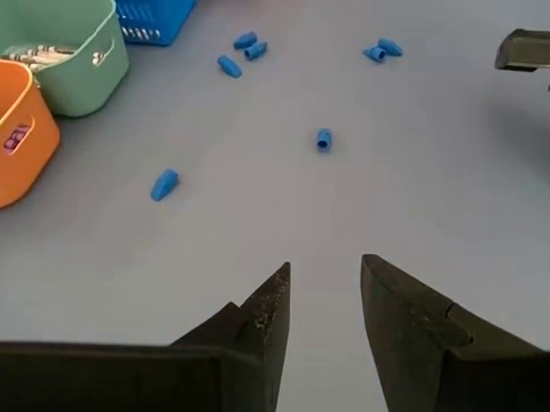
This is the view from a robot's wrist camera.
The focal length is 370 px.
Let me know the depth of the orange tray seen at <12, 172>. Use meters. ~0.260 m
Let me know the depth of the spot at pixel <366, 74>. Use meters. ~0.336 m
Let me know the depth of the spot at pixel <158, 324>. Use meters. ~0.223 m
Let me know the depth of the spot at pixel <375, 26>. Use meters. ~0.376 m
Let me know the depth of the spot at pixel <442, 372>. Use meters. ~0.059 m
